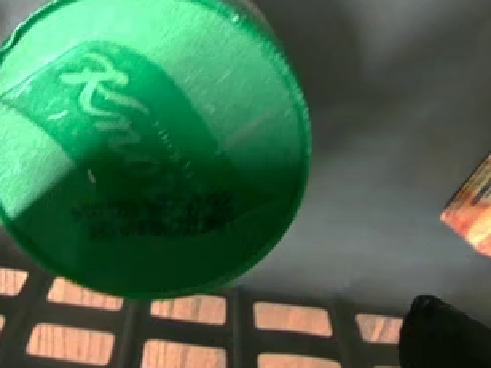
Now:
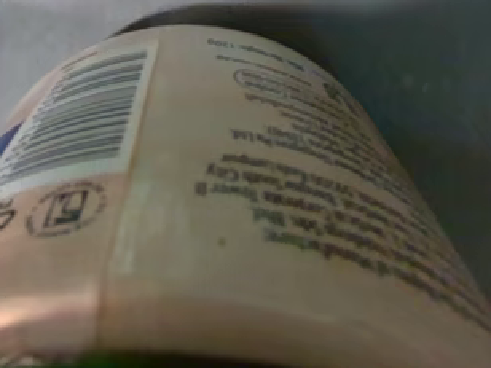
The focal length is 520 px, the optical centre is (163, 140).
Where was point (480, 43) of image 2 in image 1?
out of view
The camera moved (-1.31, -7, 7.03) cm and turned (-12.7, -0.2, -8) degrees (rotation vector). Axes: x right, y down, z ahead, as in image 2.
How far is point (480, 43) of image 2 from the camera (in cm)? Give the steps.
In image 1: out of view, so can't triangulate
Depth by eye ≈ 7.8 cm
